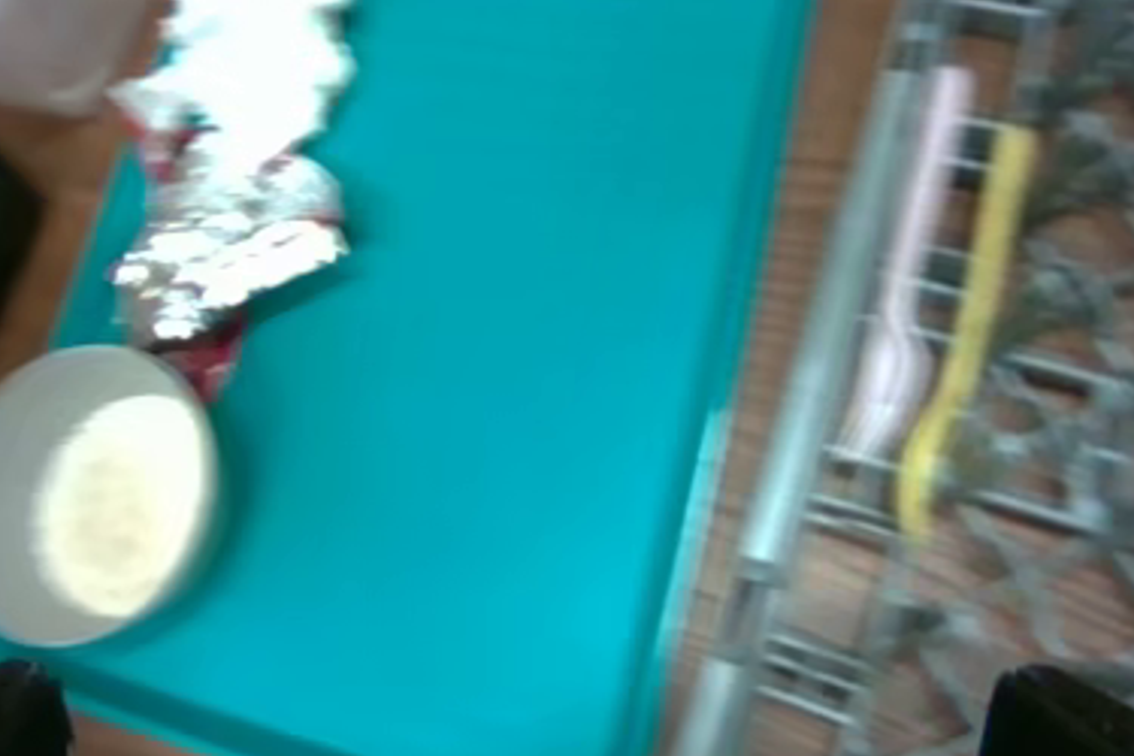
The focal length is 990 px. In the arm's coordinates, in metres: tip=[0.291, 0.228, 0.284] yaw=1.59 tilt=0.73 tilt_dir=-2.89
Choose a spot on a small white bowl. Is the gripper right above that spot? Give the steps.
Small white bowl: at (52, 394)
Where the gripper would land: (684, 662)
Gap right in the image ≈ -0.263 m
Gap up in the image ≈ 0.108 m
Image right, in the arm's axes = (cos(yaw), sin(yaw)) = (cos(1.59), sin(1.59)) = (-0.019, 1.000)
Image up, in the arm's axes = (-sin(yaw), cos(yaw)) = (-1.000, -0.019)
Move = gap right * image right + gap up * image up = -0.263 * (-0.019, 1.000) + 0.108 * (-1.000, -0.019) = (-0.103, -0.265) m
Goal = tip + move = (0.291, 0.228) + (-0.103, -0.265) = (0.188, -0.037) m
Distance to move = sqrt((-0.103)^2 + (-0.265)^2) = 0.284 m
Lined up (within 0.02 m)? 0.284 >= 0.02, so no
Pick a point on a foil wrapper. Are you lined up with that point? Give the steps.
Foil wrapper: at (240, 234)
Where the gripper would land: (684, 662)
Gap right in the image ≈ -0.181 m
Gap up in the image ≈ 0.177 m
Image right, in the arm's axes = (cos(yaw), sin(yaw)) = (cos(1.59), sin(1.59)) = (-0.019, 1.000)
Image up, in the arm's axes = (-sin(yaw), cos(yaw)) = (-1.000, -0.019)
Move = gap right * image right + gap up * image up = -0.181 * (-0.019, 1.000) + 0.177 * (-1.000, -0.019) = (-0.174, -0.184) m
Goal = tip + move = (0.291, 0.228) + (-0.174, -0.184) = (0.117, 0.044) m
Distance to move = sqrt((-0.174)^2 + (-0.184)^2) = 0.253 m
Lined up (within 0.02 m)? 0.253 >= 0.02, so no
